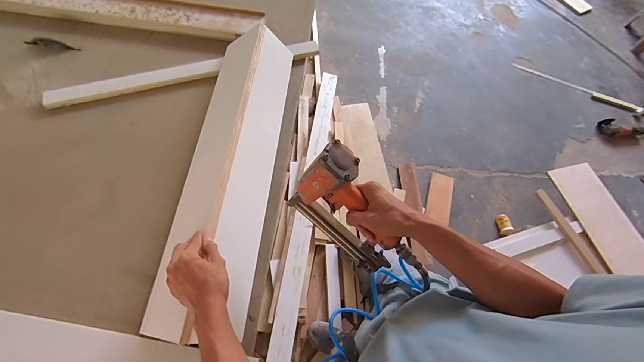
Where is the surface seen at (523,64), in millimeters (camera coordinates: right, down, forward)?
(1391, -807, 2010)

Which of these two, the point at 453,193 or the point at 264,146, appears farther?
the point at 453,193

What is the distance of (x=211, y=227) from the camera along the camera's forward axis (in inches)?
20.91

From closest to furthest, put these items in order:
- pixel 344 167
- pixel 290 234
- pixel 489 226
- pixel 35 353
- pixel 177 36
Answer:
pixel 344 167 → pixel 35 353 → pixel 177 36 → pixel 290 234 → pixel 489 226

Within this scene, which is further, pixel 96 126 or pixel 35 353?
pixel 96 126

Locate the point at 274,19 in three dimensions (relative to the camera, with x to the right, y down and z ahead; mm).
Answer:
(-149, -504, 911)

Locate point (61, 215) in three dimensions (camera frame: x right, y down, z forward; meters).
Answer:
(-0.572, 0.076, 0.640)

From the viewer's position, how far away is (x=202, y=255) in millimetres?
482

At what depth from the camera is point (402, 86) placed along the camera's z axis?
6.168ft

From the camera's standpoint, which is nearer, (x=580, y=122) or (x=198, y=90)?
(x=198, y=90)

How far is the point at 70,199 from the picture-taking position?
658 mm

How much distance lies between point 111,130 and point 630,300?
0.964 m

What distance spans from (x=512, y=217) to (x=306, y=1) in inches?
56.59

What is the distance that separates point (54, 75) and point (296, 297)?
1.091 meters

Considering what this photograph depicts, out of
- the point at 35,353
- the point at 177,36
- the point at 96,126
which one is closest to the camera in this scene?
the point at 35,353

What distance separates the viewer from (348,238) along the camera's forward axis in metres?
0.535

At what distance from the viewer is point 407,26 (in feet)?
6.905

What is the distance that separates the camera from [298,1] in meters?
0.916

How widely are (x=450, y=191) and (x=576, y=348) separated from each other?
143.0cm

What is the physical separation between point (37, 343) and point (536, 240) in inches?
64.63

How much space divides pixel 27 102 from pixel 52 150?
0.163 meters

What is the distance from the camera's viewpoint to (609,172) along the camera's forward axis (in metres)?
1.749

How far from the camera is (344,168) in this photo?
42.0 centimetres
